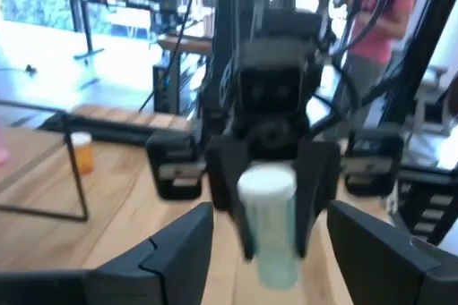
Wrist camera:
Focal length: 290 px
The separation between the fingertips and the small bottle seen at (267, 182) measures 1 inch.
